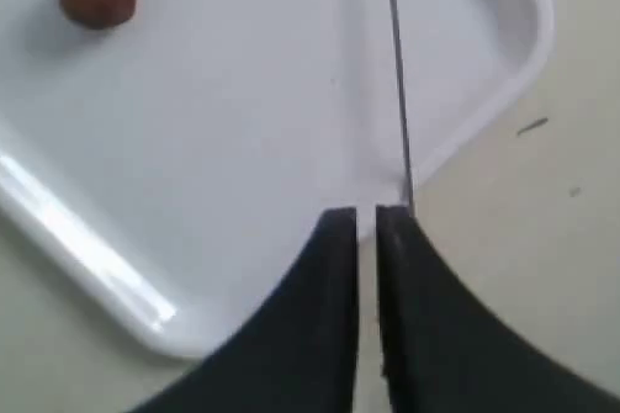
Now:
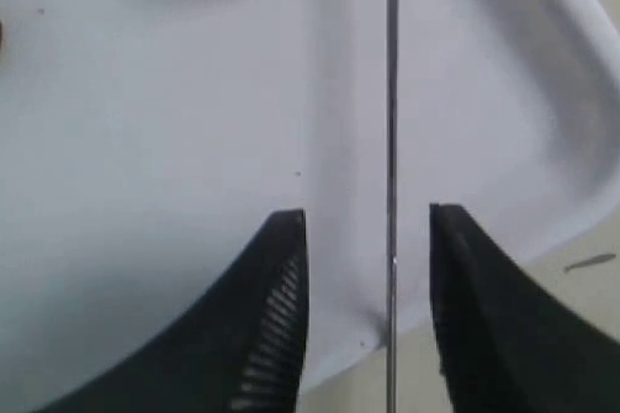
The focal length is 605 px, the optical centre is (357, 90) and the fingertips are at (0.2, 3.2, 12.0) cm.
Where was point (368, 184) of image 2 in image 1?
[384, 82]
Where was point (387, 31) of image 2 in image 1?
out of view
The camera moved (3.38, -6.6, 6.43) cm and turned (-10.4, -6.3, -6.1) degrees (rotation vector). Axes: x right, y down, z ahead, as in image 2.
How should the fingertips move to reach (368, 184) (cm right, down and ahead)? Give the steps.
Match in image 1: (384, 82)
Lens distortion: small
Corrected for the turn = (384, 82) rotated by (10.4, 6.3, 6.1) degrees = (459, -23)
Parallax in y = -23 - 184 = -207 px
Pixels from centre = -23 - 90 = -113 px
Depth = (focal length × move down - pixels from centre × move ahead) / parallax = (605 × (-6.6) - (-113) × 6.43) / (-207) = (-3993 - (-726.59)) / (-207) = -3266.41 / (-207) = 15.8 cm
Right of the camera = (x - centre x) × depth / focal length = (368 - 357) × 15.8 / 605 = 0.3 cm
Down from the camera = (y - centre y) × depth / focal length = (184 - 90) × 15.8 / 605 = 2.5 cm
Offset = (right, down, depth) - fingertips = (0.3, 2.5, 15.8) - (0.2, 3.2, 12.0) = (0.1, -0.7, 3.8) cm
If I closed now, would that point be between the fingertips? no
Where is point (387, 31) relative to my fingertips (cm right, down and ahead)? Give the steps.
Match in image 1: out of view, so can't triangulate
Depth by eye ≈ 14.2 cm
Right of the camera = (x - centre x) × depth / focal length = (387 - 357) × 14.2 / 605 = 0.7 cm
Down from the camera = (y - centre y) × depth / focal length = (31 - 90) × 14.2 / 605 = -1.4 cm
Offset = (right, down, depth) - fingertips = (0.7, -1.4, 14.2) - (0.2, 3.2, 12.0) = (0.5, -4.6, 2.2) cm
If I closed now, would that point be between the fingertips? no
